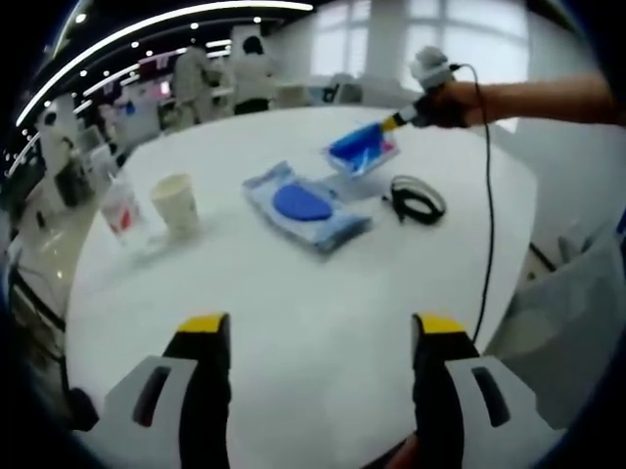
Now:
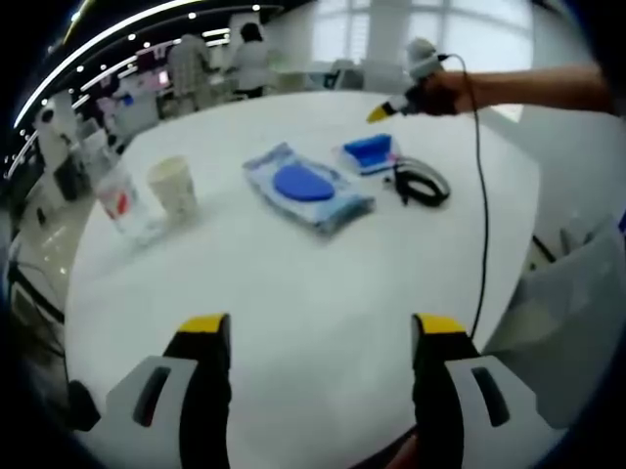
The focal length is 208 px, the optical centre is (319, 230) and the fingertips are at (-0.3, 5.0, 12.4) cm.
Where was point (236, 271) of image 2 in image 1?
[236, 287]
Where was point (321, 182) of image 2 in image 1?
[319, 201]
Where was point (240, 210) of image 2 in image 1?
[240, 228]
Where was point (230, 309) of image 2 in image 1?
[230, 310]
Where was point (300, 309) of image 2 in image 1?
[298, 324]
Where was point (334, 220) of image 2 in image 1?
[332, 240]
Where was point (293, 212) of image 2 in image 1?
[293, 232]
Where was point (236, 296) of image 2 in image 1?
[236, 310]
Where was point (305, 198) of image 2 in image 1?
[304, 218]
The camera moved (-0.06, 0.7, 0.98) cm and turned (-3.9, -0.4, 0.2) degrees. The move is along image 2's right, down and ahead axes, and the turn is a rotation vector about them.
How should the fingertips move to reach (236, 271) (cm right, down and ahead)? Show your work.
In image 1: (236, 287)
Lens distortion: small
With the camera's turn undone = (236, 287) rotated by (3.9, 0.4, -0.2) degrees = (239, 272)
Shift in x = 239 - 236 = 3 px, too small to triangulate
Depth ≈ 21.5 cm
Right of the camera ≈ -9.3 cm
Down from the camera ≈ 4.5 cm
Offset = (right, down, depth) - fingertips = (-9.3, 4.5, 21.5) - (-0.3, 5.0, 12.4) = (-9.0, -0.5, 9.1) cm
Would closing now pinch that exact spot? no
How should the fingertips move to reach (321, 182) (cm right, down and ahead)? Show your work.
In image 1: (319, 201)
Lens distortion: small
With the camera's turn undone = (319, 201) rotated by (3.9, 0.4, -0.2) degrees = (320, 186)
Shift in y = 186 - 182 = 4 px, too small to triangulate
Depth ≈ 32.2 cm
Right of the camera ≈ 0.2 cm
Down from the camera ≈ -7.7 cm
Offset = (right, down, depth) - fingertips = (0.2, -7.7, 32.2) - (-0.3, 5.0, 12.4) = (0.5, -12.7, 19.8) cm
Would closing now pinch that exact spot? no
